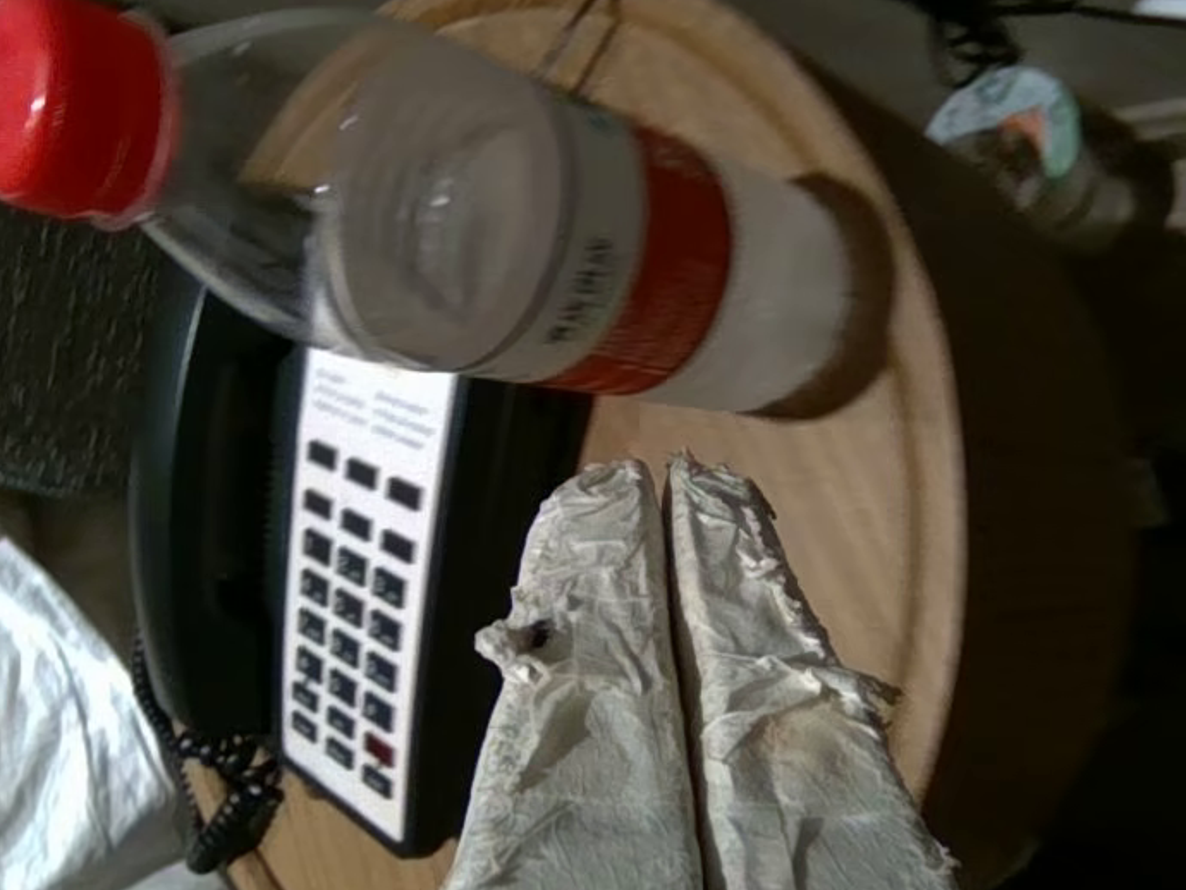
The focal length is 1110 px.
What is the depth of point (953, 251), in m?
0.297
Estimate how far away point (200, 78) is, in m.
0.174
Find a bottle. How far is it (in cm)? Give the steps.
Pixel: (454, 225)
Opposite edges: (340, 350), (465, 49)
Size in the image = √((465 - 340)² + (350 - 49)²) = 326 px
True size ≈ 6.0 cm
Distance = focal length · true size / size in the image = 1110 · 6.0 / 326 = 20.4 cm
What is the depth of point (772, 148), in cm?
31.5
